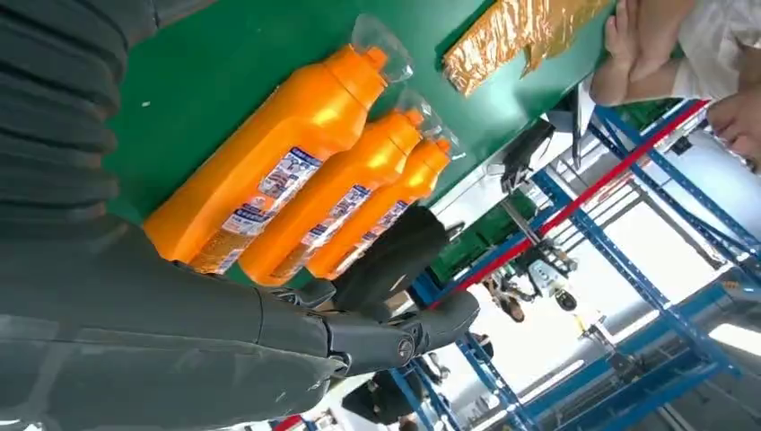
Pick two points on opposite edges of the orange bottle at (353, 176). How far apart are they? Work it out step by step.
Real span ≈ 28.6 cm
Edge pixels: (248, 276), (429, 106)
Span in pixels = √((429 − 248)² + (276 − 106)²) = 248 px
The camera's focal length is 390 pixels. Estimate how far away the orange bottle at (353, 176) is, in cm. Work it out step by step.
Depth = focal length × real span ÷ span in pixels = 390 × 28.6 ÷ 248 = 45.0 cm
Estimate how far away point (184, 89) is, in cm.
28.3
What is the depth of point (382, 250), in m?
0.728
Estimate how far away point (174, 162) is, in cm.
33.4
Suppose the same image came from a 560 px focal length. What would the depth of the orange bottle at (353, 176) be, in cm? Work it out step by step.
Depth = focal length × real span ÷ span in pixels = 560 × 28.6 ÷ 248 = 64.6 cm
